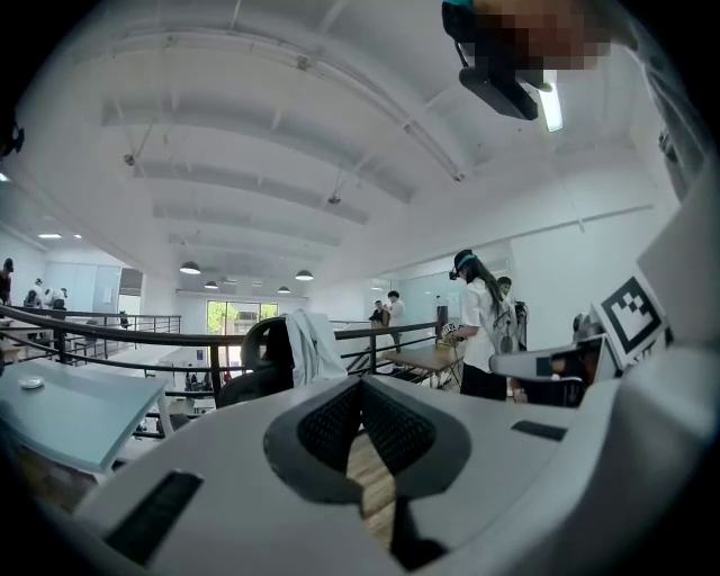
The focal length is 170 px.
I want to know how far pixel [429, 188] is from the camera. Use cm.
316.7 cm
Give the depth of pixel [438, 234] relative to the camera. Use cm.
300.4 cm
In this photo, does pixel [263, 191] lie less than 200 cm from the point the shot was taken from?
No
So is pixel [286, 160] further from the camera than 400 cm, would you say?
No
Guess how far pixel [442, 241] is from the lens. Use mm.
2924 mm
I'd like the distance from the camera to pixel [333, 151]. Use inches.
94.1 in
